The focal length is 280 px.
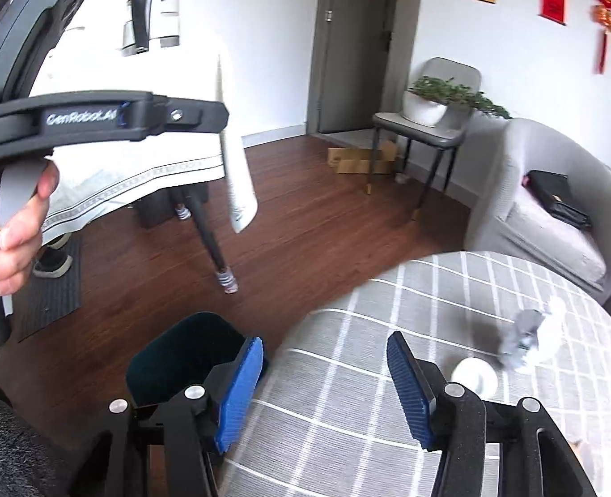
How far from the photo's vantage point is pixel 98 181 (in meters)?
0.386

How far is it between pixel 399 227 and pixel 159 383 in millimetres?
1107

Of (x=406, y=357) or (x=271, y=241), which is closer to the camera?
(x=406, y=357)

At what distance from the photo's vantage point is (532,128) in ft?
2.731

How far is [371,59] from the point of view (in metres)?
2.076

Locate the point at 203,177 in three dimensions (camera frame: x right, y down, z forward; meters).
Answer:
(-0.204, -0.142, 0.511)

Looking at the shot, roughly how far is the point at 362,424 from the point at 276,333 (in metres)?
0.658

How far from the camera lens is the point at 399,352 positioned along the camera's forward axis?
0.087 meters

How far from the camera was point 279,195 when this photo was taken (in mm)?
1362

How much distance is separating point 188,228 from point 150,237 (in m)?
0.185

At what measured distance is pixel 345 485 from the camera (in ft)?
0.331

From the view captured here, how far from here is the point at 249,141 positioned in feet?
6.387

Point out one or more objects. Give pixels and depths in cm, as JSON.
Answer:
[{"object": "round checked table", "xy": [370, 456], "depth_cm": 11.3}, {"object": "crumpled grey wrapper", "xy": [526, 336], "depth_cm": 13.0}, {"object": "bin", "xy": [181, 357], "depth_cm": 47.7}, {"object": "small white cap", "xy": [474, 375], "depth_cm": 14.9}]

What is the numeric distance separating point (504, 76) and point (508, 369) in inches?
60.20

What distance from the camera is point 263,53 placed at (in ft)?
5.171

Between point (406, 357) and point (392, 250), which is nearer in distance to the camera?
point (406, 357)

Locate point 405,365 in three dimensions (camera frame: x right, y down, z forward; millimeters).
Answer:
(32, 38, 79)

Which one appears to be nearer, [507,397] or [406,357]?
[406,357]
